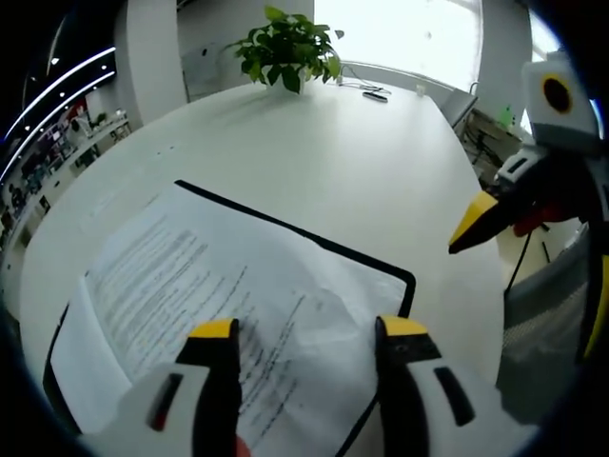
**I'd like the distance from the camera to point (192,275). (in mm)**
140 mm

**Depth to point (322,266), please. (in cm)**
14.3 cm

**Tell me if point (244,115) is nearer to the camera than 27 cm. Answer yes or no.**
No

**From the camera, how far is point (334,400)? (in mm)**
83 mm

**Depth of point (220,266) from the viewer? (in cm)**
14.7 cm

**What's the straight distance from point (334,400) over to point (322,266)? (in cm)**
9.4 cm

